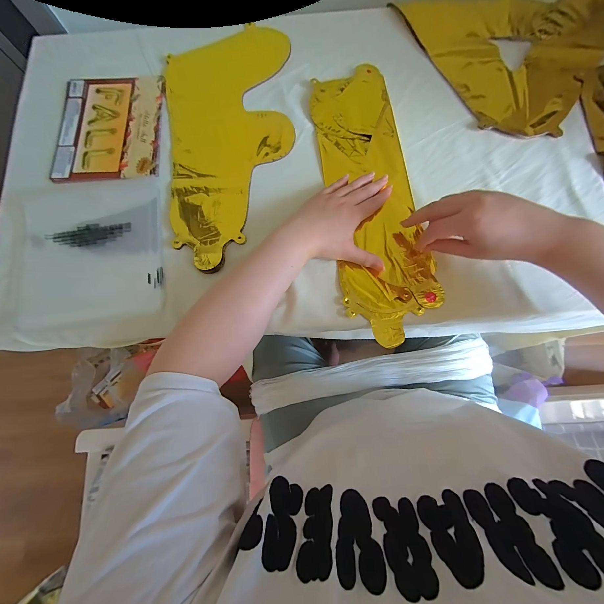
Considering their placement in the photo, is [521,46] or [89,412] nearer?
[521,46]

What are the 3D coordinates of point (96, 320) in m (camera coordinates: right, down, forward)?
(-0.285, 0.025, 0.359)

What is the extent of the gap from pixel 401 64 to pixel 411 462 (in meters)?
0.569

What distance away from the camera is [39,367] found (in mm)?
1143

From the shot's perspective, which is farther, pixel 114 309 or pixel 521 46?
pixel 521 46

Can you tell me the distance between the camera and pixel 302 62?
0.431 metres

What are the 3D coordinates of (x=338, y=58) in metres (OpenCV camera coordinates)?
(0.060, -0.399, 0.426)

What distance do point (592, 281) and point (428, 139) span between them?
28.6cm

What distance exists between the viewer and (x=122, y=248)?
0.373 m

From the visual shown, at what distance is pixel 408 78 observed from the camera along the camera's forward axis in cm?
41.8

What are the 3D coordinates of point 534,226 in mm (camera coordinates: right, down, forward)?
(235, -76, 262)

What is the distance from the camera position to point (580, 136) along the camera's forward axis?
39.0 centimetres

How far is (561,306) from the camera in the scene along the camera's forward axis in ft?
1.119

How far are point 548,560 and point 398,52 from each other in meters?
0.625

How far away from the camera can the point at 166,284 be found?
0.364m

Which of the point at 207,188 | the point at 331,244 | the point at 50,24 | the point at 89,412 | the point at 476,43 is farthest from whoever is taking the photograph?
the point at 89,412

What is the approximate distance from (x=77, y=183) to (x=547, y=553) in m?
0.647

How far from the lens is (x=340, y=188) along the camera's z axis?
0.369 metres

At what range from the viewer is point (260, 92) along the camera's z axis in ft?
1.393

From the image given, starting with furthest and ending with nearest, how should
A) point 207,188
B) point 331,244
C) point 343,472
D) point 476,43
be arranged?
1. point 476,43
2. point 207,188
3. point 331,244
4. point 343,472

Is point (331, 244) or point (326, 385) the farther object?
point (326, 385)

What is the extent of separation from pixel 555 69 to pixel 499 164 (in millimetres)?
190

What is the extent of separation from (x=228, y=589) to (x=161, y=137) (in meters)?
0.534
